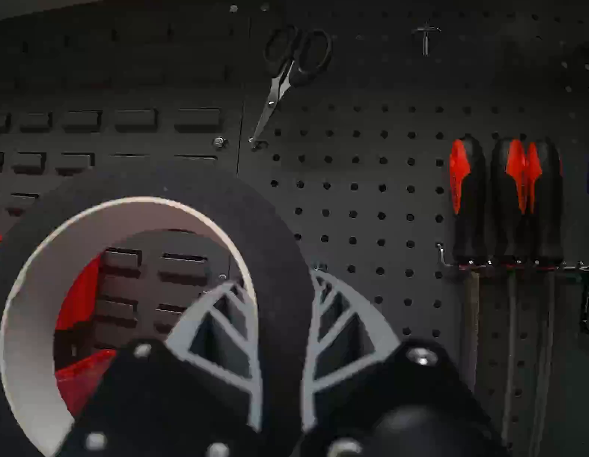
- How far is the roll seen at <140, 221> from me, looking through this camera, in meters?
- 0.122 m
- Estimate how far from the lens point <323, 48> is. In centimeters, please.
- 30.6 cm
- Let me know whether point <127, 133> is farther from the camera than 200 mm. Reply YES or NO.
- YES
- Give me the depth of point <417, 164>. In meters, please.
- 0.325 m
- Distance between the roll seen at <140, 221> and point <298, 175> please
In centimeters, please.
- 23.3 cm
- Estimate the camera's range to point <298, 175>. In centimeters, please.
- 34.2 cm
